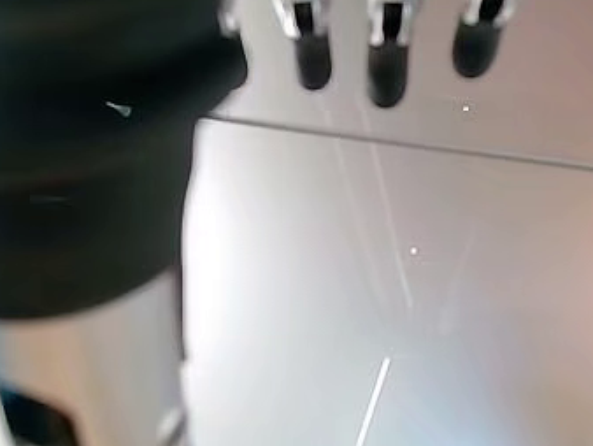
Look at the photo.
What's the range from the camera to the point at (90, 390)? 76 mm
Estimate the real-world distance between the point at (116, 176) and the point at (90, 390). 31 mm
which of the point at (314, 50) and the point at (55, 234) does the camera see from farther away The point at (314, 50)
